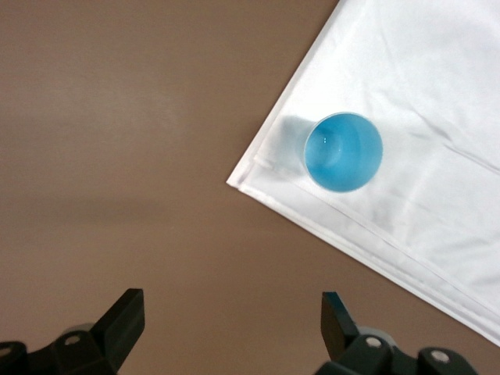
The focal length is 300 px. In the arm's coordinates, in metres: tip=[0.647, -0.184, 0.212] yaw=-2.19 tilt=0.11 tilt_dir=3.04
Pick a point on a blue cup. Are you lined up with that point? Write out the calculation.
Blue cup: at (342, 152)
Where the gripper would land: (234, 208)
Gap right in the picture ≈ 0.131 m
Gap up in the picture ≈ 0.068 m
Picture right, in the arm's axes = (cos(yaw), sin(yaw)) = (cos(-2.19), sin(-2.19)) = (-0.580, -0.814)
Picture up, in the arm's axes = (-sin(yaw), cos(yaw)) = (0.814, -0.580)
Move = gap right × picture right + gap up × picture up = 0.131 × (-0.580, -0.814) + 0.068 × (0.814, -0.580) = (-0.021, -0.146) m
Target = tip + move = (0.647, -0.184) + (-0.021, -0.146) = (0.626, -0.330) m
Length of the move = √((-0.021)² + (-0.146)²) = 0.148 m
Lined up (within 0.02 m)? 0.148 ≥ 0.02, so no
